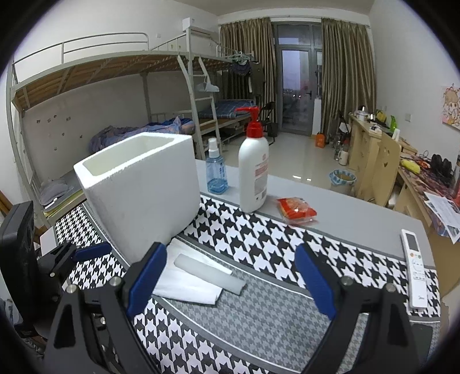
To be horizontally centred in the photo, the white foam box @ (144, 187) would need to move right.
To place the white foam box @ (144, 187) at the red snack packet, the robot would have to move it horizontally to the right in the image.
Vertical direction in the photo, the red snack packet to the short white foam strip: down.
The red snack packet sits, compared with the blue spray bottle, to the right in the photo.
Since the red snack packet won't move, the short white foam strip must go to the right in the image to meet it.
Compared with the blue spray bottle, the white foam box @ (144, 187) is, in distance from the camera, closer.
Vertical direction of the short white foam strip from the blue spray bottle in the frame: down
